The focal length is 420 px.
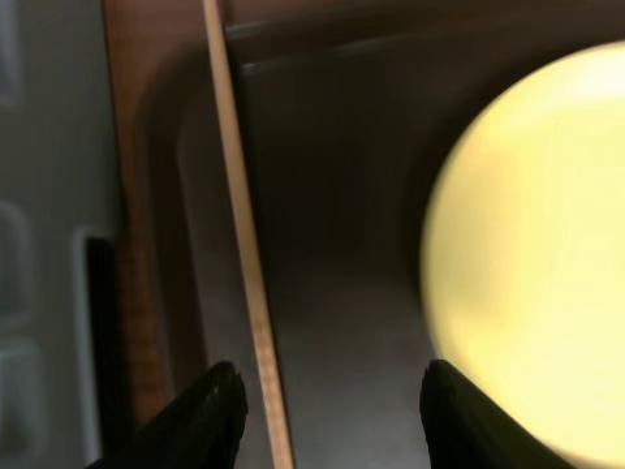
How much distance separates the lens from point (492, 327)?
0.588ft

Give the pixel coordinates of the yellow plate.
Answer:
(583, 223)

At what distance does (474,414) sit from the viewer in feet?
0.220

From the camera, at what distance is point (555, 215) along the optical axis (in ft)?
0.605

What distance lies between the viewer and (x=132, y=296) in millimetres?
190

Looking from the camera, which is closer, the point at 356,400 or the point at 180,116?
the point at 356,400

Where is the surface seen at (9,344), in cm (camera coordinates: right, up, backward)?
(-9.2, -3.4, -13.1)

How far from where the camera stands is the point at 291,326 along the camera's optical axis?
0.188 meters

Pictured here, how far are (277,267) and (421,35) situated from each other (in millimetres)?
131

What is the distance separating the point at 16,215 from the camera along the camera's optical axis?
0.137m

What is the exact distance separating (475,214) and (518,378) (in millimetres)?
72

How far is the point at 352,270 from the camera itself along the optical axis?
0.624 feet

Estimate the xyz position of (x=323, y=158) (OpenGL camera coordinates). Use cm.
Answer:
(0.5, 3.5, -19.8)

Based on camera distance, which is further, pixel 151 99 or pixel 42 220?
pixel 151 99

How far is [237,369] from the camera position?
186mm

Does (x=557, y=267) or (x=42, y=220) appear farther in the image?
(x=557, y=267)

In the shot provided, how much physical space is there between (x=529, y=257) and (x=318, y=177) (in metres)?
0.100

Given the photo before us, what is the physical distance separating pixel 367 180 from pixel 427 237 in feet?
0.126
